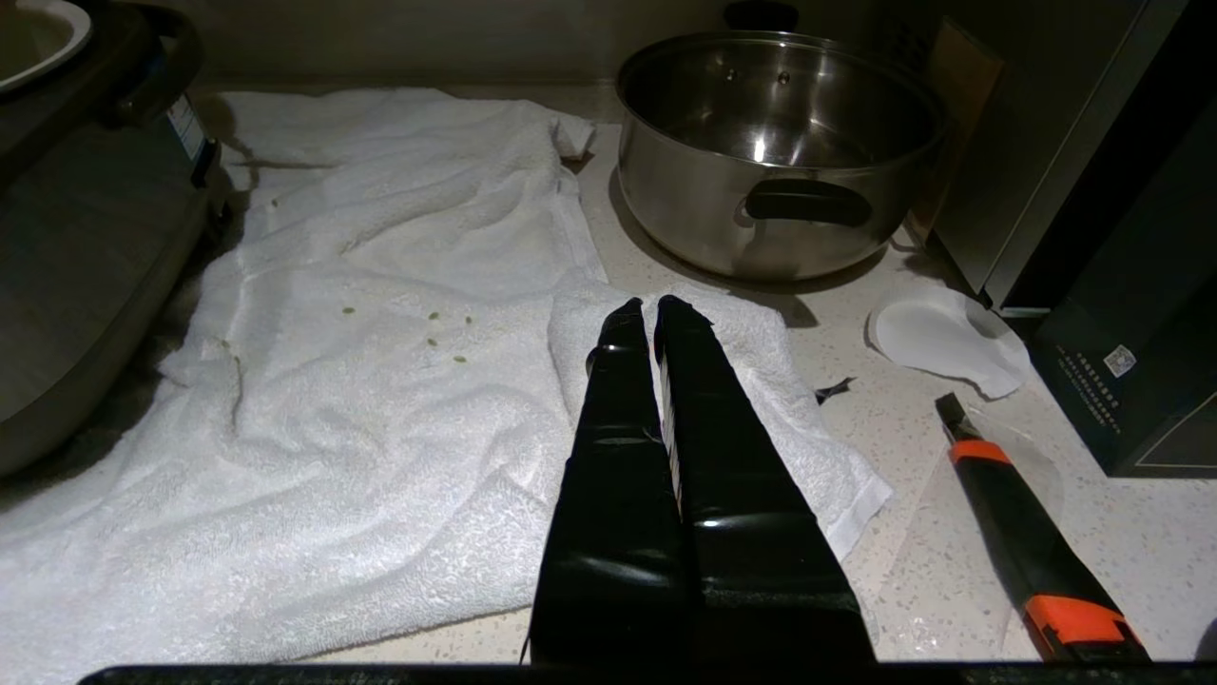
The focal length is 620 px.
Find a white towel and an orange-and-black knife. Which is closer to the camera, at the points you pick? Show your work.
White towel: pixel (306, 517), depth ≈ 32.1 cm
Orange-and-black knife: pixel (1075, 621), depth ≈ 28.2 cm
Comparison: 28.2 < 32.1
Answer: orange-and-black knife
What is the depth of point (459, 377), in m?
0.39
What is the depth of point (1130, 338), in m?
0.36
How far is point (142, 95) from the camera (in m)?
0.36
